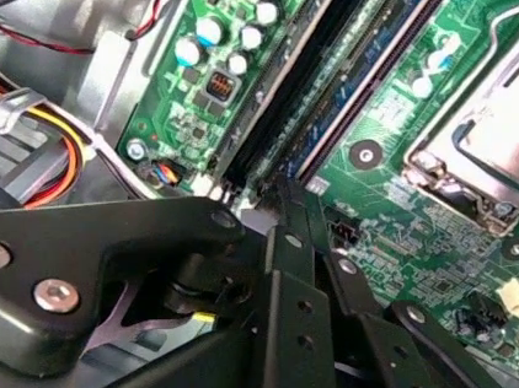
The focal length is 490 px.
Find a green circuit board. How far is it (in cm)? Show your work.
Location: (180, 118)
Edge pixels: (178, 26), (263, 67)
Span in pixels = √((263 − 178)² + (67 − 26)²) = 94 px
Physical span ≈ 3.2 cm
Depth = focal length × physical span ÷ span in pixels = 490 × 3.2 ÷ 94 = 16.7 cm
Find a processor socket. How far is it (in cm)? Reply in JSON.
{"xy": [508, 133], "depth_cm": 16.5}
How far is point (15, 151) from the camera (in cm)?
19.3
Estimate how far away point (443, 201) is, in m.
0.183
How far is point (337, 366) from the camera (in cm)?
9.7
